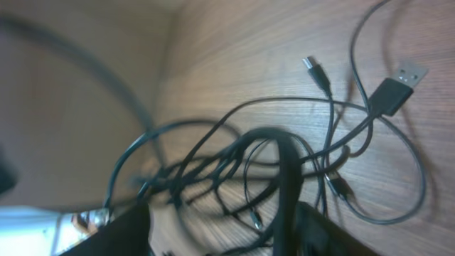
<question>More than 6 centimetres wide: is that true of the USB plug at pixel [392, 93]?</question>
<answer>no</answer>
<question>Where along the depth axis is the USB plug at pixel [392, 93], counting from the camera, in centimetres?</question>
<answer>21.3 centimetres</answer>
